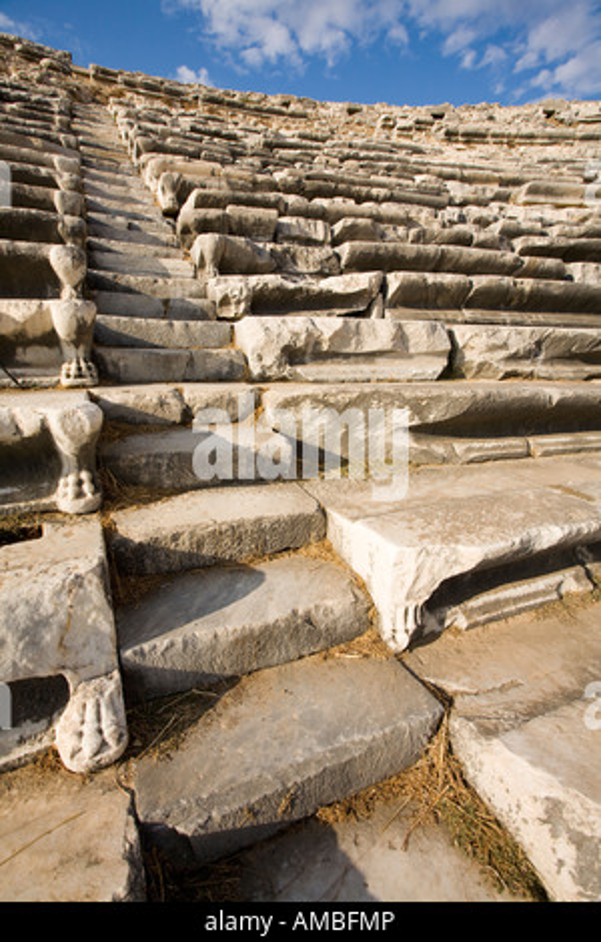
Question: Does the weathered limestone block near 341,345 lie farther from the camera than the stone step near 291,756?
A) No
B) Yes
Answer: B

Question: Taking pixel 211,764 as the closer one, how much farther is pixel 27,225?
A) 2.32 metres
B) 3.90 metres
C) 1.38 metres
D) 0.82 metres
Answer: C

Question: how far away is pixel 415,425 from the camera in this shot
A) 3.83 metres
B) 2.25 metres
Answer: B

